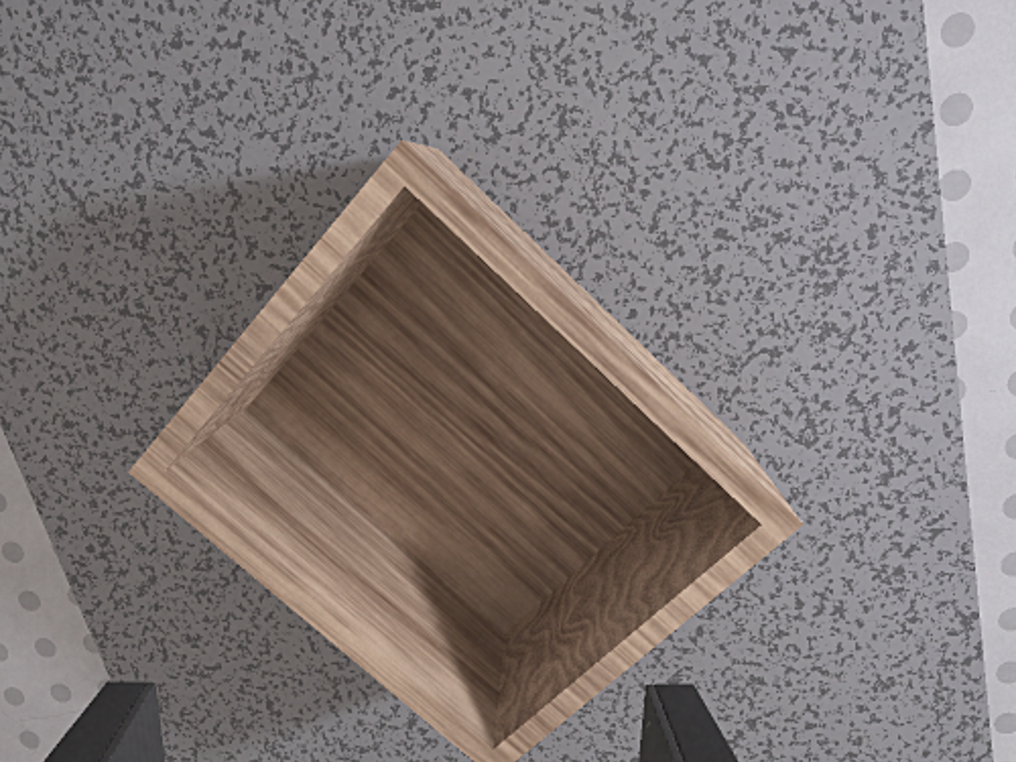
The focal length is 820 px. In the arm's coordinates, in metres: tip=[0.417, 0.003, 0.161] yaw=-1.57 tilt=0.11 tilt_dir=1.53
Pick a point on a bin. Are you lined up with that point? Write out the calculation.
Bin: at (464, 466)
Spot straight below the gripper: (483, 436)
Gap right in the image: about -0.005 m
Gap up in the image: about -0.010 m
Image right, in the arm's axes = (cos(yaw), sin(yaw)) = (cos(-1.57), sin(-1.57)) = (0.001, -1.000)
Image up, in the arm's axes = (-sin(yaw), cos(yaw)) = (1.000, 0.001)
Move = gap right * image right + gap up * image up = -0.005 * (0.001, -1.000) + (-0.010) * (1.000, 0.001) = (-0.010, 0.005) m
Target = tip + move = (0.417, 0.003) + (-0.010, 0.005) = (0.407, 0.008) m
Length of the move = sqrt((-0.010)^2 + 0.005^2) = 0.011 m
Lined up (within 0.02 m)? 0.011 < 0.02, so yes
